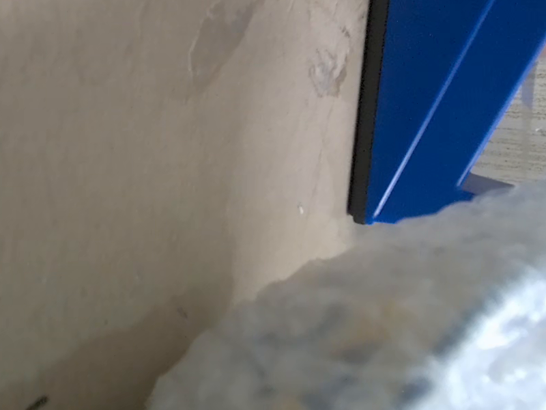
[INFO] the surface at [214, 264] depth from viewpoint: 11.3 cm
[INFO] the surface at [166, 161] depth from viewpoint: 8.7 cm
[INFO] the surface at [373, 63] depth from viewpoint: 21.6 cm
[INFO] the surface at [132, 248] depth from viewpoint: 8.2 cm
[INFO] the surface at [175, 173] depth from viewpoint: 9.1 cm
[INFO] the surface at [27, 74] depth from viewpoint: 5.6 cm
